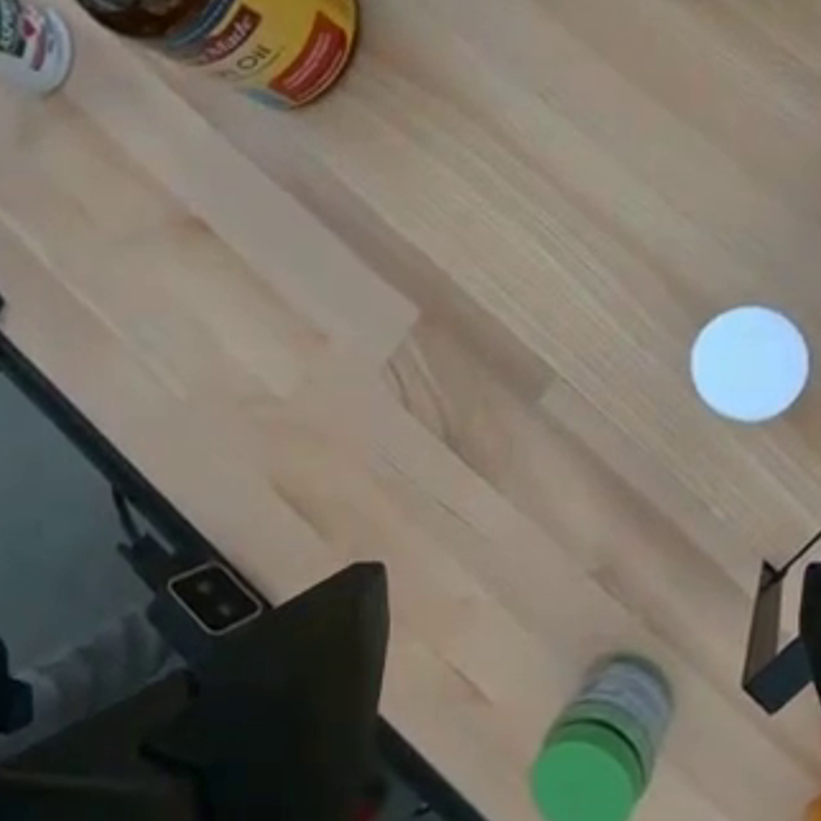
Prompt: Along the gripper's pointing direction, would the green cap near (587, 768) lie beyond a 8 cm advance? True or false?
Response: true

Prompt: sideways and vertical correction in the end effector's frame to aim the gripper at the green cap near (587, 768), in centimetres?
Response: The gripper should go 1.3 cm right and 18.4 cm down.

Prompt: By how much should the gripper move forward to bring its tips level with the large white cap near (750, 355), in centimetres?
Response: Around 17.2 cm to go.

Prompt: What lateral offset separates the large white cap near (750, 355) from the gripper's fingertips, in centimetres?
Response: Around 6.3 cm right.

